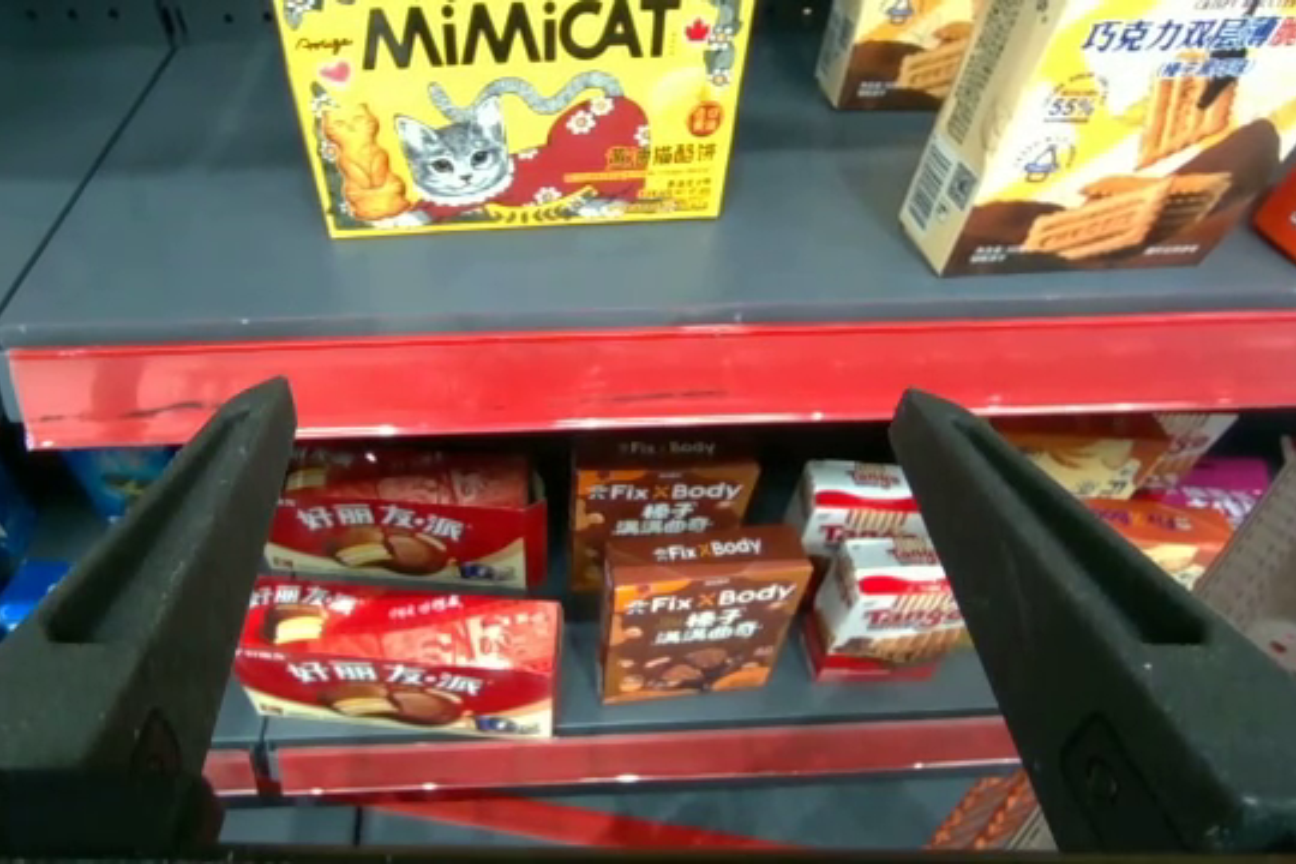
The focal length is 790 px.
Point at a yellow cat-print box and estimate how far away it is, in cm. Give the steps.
Pixel: (510, 109)
Edge pixels: (298, 120), (735, 120)
Size in pixels = 735 - 298 = 437 px
Actual size ~ 18.6 cm
Depth = focal length * actual size / size in pixels = 790 * 18.6 / 437 = 33.6 cm
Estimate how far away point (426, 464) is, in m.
0.649
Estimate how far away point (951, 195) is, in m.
0.341
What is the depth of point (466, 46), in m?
0.302
